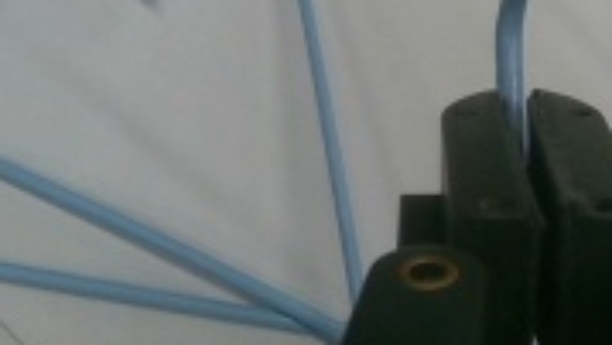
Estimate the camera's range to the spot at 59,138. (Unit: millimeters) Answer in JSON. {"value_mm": 234}
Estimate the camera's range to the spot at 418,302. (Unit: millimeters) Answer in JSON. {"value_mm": 66}
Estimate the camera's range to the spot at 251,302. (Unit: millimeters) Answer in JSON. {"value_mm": 216}
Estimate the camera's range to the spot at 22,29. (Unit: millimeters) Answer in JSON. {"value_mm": 247}
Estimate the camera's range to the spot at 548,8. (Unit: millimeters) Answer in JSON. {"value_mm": 247}
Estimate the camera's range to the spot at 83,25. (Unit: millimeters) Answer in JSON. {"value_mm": 247}
